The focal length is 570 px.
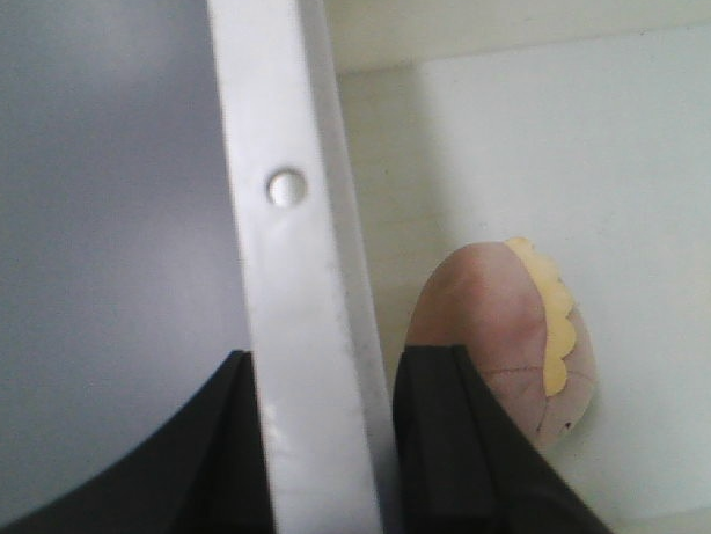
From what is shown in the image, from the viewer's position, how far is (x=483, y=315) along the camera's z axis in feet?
0.737

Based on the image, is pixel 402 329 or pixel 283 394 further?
pixel 402 329

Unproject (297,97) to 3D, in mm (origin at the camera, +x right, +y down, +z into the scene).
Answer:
(-9, -25, 82)

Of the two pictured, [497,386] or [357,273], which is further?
[497,386]

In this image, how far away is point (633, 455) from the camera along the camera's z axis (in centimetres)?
28.5

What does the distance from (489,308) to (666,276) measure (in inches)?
5.35

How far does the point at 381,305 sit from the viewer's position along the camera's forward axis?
0.960ft

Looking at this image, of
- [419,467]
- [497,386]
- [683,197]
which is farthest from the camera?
[683,197]

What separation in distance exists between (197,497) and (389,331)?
0.721 ft

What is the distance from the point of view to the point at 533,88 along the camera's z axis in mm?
321

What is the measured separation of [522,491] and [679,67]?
13.18 inches

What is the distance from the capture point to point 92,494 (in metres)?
0.069

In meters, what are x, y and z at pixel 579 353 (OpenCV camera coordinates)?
(0.091, 0.035, 0.236)

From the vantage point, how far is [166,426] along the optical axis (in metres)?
0.084

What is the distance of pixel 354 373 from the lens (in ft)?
0.263

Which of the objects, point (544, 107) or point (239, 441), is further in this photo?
point (544, 107)

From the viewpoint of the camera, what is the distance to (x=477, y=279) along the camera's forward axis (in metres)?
0.233

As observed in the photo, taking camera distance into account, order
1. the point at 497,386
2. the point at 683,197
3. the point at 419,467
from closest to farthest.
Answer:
the point at 419,467 < the point at 497,386 < the point at 683,197

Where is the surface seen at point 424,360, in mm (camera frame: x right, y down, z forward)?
(12, 16, 99)

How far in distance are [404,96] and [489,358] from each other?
6.55 inches

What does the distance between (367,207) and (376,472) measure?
0.779 feet

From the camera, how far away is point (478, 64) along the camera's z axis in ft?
1.058

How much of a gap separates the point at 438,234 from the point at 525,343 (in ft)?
0.314
